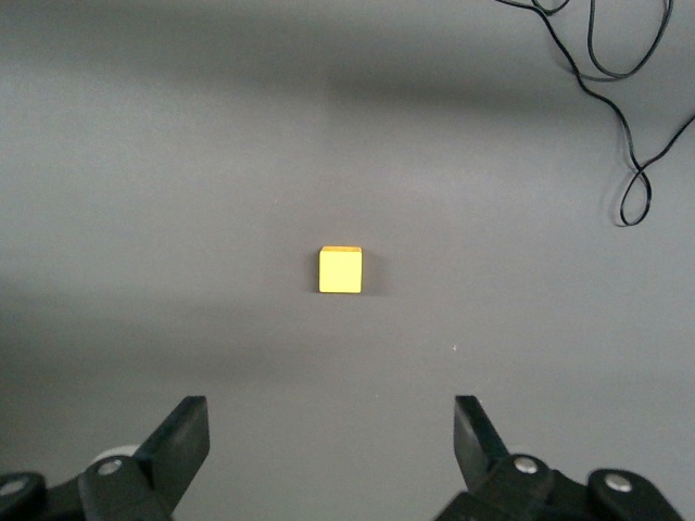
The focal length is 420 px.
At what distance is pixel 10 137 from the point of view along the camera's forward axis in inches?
20.90

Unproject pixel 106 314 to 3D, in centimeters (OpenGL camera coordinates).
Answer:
(-32.9, -7.0, -56.3)

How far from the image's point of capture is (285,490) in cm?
60.0

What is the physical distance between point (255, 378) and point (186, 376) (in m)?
0.096

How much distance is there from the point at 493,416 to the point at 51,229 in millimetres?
648

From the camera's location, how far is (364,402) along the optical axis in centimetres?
58.2

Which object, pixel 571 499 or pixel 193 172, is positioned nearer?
pixel 571 499

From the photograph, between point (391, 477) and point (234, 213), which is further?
point (391, 477)

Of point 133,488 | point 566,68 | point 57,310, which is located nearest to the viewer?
point 133,488

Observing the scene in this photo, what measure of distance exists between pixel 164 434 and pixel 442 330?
1.581 ft

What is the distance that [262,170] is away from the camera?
53.8 centimetres

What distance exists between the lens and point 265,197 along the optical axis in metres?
0.542

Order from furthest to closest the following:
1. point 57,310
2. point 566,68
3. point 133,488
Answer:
point 57,310 → point 566,68 → point 133,488

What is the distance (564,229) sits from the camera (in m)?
0.549

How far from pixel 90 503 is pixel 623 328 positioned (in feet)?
2.108

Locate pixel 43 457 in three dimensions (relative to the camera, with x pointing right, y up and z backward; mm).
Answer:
(-435, -278, -591)

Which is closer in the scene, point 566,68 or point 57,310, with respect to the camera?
point 566,68

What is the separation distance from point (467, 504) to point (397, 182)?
1.580ft

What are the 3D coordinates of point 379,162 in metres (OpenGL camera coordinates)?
(0.037, 0.127, -0.537)

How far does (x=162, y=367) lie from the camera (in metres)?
0.574

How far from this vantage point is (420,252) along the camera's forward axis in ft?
1.814

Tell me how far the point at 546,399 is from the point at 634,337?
147mm

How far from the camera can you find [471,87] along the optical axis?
52.4 centimetres
